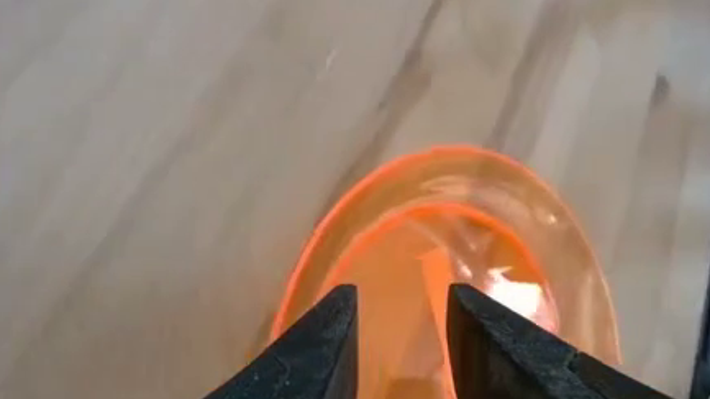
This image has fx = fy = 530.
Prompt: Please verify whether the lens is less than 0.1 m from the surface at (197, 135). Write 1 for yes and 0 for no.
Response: 0

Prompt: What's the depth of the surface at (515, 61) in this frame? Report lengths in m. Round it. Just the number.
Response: 0.23

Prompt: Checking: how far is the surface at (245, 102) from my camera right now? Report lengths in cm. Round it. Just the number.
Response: 15

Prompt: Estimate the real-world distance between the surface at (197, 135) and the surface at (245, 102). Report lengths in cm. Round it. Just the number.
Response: 2

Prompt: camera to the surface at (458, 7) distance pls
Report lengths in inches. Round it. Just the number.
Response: 8

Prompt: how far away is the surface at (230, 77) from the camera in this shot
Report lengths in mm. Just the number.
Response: 148

